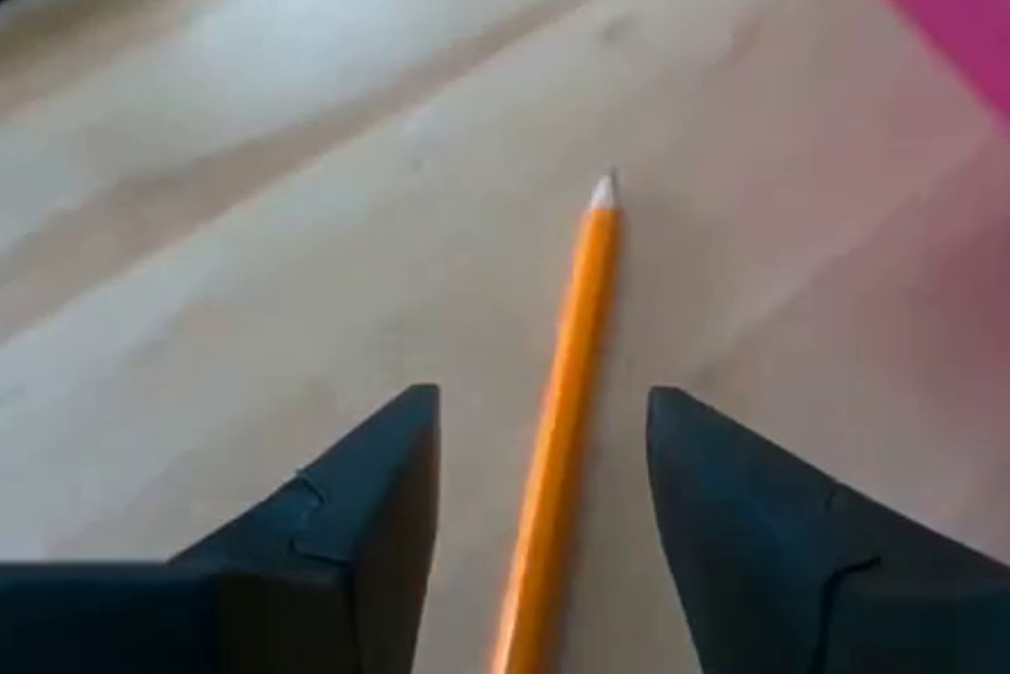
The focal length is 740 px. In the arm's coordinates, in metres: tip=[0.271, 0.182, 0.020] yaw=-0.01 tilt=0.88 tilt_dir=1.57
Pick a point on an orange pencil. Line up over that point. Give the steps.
Orange pencil: pixel (556, 417)
Spot straight below the gripper: (546, 475)
Gap right in the picture ≈ 0.002 m
Gap up in the picture ≈ 0.010 m
Picture right, in the arm's axes = (cos(yaw), sin(yaw)) = (cos(-0.01), sin(-0.01)) = (1.000, -0.010)
Picture up, in the arm's axes = (-sin(yaw), cos(yaw)) = (0.010, 1.000)
Move = gap right × picture right + gap up × picture up = 0.002 × (1.000, -0.010) + 0.010 × (0.010, 1.000) = (0.002, 0.010) m
New position = tip + move = (0.271, 0.182) + (0.002, 0.010) = (0.273, 0.192) m
Distance to move = √(0.002² + 0.010²) = 0.010 m
Lined up to begin with (within 0.02 m)? 0.010 < 0.02, so yes
